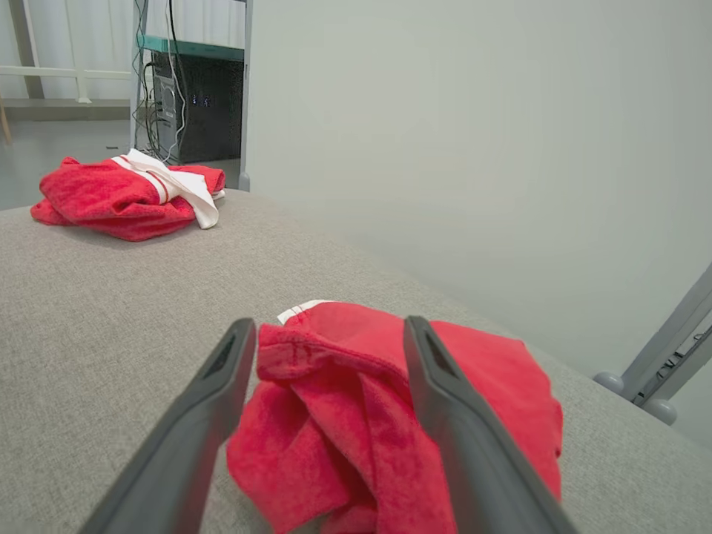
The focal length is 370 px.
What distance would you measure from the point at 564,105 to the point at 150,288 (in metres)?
0.528

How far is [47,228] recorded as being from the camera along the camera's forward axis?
0.338 metres

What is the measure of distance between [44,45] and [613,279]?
263.5cm

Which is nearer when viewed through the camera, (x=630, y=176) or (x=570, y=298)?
(x=630, y=176)

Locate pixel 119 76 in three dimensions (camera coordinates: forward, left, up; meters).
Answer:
(2.028, 1.409, 1.140)

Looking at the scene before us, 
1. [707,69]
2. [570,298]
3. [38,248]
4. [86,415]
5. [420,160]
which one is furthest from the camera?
[420,160]

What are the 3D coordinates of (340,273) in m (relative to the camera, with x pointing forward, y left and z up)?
(0.397, 0.018, -0.007)

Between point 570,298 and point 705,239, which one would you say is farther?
point 570,298

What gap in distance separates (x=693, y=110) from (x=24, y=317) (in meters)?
0.653

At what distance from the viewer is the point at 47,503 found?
0.491ft

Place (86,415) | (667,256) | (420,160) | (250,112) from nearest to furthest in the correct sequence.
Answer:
1. (86,415)
2. (667,256)
3. (420,160)
4. (250,112)

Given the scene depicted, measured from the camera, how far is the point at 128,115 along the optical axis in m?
2.109

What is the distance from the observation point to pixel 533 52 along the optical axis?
49.4cm

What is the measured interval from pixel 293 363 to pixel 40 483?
14.0 cm

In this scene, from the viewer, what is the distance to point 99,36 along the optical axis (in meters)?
1.897

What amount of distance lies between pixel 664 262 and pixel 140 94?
190.1cm

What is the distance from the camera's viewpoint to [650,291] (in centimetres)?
47.7

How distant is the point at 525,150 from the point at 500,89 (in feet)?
0.308

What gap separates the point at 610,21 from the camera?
0.436 meters

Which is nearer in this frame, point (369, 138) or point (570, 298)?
point (570, 298)

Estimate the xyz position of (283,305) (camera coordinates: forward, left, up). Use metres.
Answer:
(0.313, 0.063, -0.034)

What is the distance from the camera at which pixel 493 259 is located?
0.596 metres

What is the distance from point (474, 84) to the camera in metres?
0.553
